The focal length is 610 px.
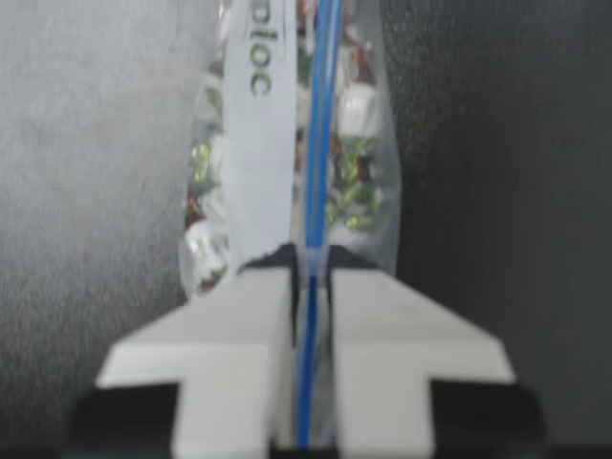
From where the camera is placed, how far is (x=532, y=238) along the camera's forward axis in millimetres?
302

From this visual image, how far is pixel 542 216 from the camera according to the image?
301mm

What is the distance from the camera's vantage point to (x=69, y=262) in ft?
0.899

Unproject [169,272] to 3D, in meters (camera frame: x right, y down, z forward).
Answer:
(-0.061, 0.015, 0.280)

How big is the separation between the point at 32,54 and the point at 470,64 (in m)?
0.195

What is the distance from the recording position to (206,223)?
243mm

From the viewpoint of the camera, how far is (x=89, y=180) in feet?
0.884

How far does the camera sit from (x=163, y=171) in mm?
272

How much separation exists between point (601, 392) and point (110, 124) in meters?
0.282

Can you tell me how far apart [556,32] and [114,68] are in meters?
0.203

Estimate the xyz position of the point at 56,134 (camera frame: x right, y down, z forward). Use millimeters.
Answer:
(-107, -45, 265)

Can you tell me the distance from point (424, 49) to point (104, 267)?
176mm

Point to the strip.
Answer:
(320,125)

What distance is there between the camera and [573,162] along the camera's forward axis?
0.298 m

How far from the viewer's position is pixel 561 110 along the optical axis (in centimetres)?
29.2
